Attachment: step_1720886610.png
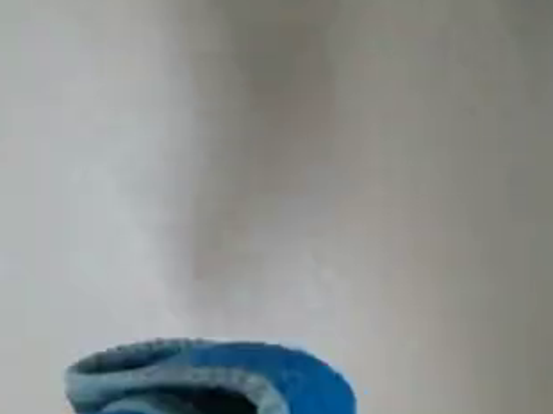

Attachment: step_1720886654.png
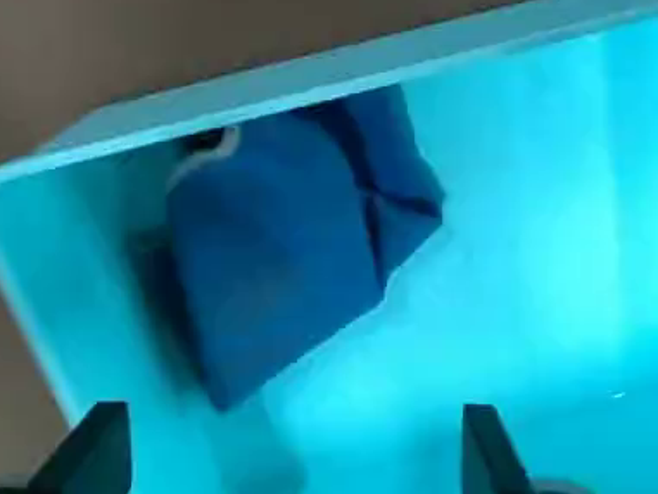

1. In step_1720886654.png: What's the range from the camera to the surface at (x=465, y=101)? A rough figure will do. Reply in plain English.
Looks like 30 centimetres.
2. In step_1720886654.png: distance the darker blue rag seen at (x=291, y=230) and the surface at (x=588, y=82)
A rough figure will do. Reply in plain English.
Roughly 15 centimetres in a straight line.
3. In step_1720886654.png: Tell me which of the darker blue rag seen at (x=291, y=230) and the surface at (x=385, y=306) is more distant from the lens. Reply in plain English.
Probably the surface at (x=385, y=306).
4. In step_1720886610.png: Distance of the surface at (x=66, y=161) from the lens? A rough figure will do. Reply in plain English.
Maybe 28 centimetres.
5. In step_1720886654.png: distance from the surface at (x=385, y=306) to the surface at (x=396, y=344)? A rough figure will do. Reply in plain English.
About 2 centimetres.
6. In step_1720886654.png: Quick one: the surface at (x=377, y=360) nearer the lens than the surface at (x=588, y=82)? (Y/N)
N
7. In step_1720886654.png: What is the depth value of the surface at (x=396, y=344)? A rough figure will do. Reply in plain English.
34 centimetres or so.
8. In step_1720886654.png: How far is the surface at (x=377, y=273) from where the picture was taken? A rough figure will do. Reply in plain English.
Maybe 31 centimetres.
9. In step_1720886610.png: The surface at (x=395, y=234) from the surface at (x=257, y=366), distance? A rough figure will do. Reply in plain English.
The distance is about 18 centimetres.
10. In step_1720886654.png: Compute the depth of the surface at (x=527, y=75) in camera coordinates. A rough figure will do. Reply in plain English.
30 centimetres.
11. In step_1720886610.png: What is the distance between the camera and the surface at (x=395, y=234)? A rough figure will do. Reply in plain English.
The depth is 30 centimetres.
